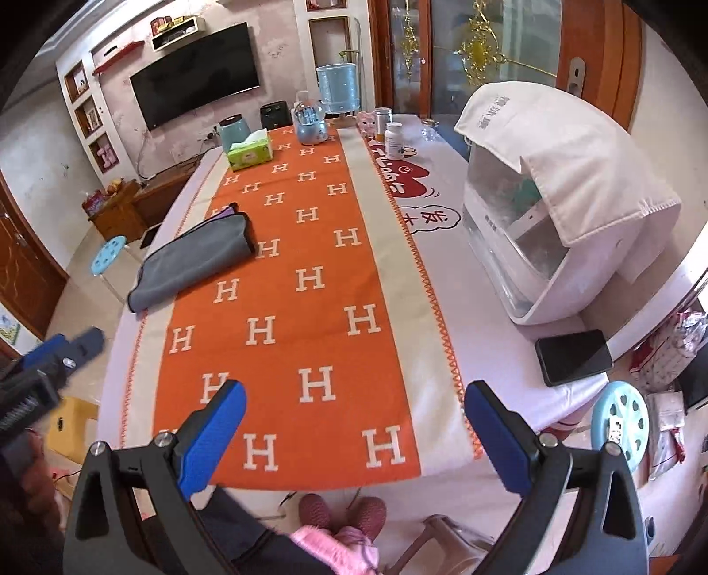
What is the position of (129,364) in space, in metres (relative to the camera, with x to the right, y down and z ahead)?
(-0.409, 0.110, 0.355)

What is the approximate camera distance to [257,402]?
31.8 cm

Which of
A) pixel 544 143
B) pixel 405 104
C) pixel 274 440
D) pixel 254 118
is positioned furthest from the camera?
pixel 254 118

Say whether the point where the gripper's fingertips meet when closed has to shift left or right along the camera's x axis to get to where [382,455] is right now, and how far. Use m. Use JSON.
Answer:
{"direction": "right", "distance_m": 0.031}

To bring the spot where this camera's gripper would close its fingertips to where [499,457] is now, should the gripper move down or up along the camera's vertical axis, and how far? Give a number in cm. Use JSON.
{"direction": "down", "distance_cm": 1.9}

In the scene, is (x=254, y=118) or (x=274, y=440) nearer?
(x=274, y=440)

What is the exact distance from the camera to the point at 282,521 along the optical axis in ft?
2.478

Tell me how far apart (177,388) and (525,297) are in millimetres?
532

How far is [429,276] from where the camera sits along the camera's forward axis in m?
0.415

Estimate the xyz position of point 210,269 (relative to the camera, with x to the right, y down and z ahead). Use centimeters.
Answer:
(-26.6, -6.5, 44.8)

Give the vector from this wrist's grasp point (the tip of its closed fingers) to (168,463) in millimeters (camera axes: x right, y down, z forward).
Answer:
(-58, 13, -72)

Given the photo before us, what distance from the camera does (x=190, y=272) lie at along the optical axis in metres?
0.444

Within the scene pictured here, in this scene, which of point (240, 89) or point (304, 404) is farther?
point (240, 89)

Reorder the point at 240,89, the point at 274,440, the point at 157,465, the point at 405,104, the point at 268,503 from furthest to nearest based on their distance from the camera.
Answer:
the point at 240,89 → the point at 405,104 → the point at 268,503 → the point at 274,440 → the point at 157,465

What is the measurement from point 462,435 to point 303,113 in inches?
35.50

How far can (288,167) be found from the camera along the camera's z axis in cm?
67.5

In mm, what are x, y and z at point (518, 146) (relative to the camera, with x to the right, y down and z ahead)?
(179, -172, 219)

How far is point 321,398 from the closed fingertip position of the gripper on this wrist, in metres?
0.209

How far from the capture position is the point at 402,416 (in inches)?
11.69

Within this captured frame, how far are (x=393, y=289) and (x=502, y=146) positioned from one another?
256 millimetres

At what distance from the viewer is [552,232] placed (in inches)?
9.63

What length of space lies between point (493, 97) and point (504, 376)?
38.0 cm

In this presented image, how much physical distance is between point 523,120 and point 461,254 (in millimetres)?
259

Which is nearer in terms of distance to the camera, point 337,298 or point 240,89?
point 337,298

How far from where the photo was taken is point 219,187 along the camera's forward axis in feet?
2.165

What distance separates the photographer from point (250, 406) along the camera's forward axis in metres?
0.315

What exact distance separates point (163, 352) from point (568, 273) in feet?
1.914
